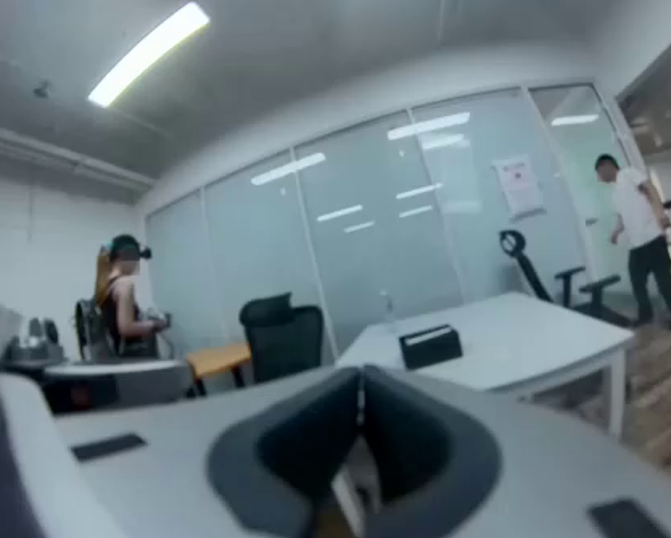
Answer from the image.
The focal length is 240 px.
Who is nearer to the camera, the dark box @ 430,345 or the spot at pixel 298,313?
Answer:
the dark box @ 430,345
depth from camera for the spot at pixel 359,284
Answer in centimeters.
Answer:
188.9 centimeters
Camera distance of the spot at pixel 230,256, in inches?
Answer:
90.1 inches
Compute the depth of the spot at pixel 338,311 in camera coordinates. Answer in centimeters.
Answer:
194.4 centimeters
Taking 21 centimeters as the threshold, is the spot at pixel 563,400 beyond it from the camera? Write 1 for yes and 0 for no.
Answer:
1
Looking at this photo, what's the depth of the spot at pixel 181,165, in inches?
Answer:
102.3 inches
